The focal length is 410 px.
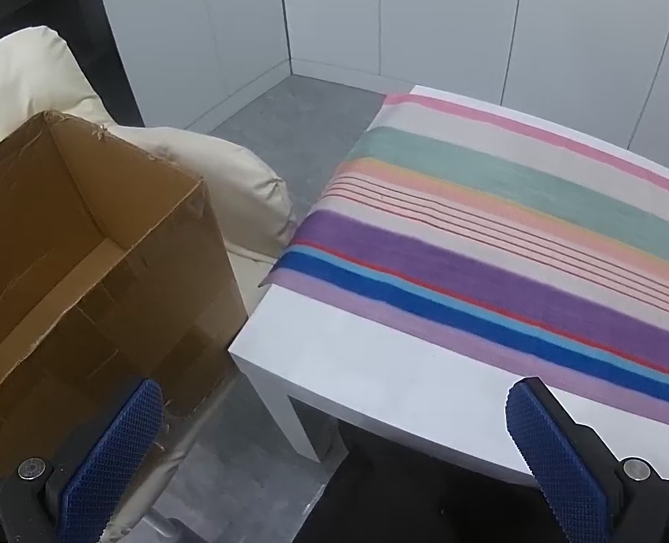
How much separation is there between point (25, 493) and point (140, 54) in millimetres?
1271

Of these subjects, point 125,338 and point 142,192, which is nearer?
point 125,338

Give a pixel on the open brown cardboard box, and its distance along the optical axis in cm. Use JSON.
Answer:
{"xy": [47, 273], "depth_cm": 45.4}

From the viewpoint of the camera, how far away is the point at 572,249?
0.419 meters

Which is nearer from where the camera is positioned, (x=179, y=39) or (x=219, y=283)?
(x=219, y=283)

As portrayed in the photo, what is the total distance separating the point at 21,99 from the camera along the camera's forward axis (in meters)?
0.442

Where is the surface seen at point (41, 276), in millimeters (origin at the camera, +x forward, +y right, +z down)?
(446, -388, 9)

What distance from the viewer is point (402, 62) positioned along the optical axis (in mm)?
1344

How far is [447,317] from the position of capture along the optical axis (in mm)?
379

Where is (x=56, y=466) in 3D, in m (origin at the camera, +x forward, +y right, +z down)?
(0.063, -0.057, 0.040)

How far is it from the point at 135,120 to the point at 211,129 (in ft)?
1.146

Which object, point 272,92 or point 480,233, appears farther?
point 272,92

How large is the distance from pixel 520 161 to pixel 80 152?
55.0cm

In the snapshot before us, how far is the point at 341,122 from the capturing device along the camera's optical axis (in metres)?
1.386

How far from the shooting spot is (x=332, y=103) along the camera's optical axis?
1.467 meters

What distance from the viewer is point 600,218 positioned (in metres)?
0.445

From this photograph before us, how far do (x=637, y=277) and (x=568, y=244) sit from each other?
0.322ft

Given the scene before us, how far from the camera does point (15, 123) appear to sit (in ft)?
1.483
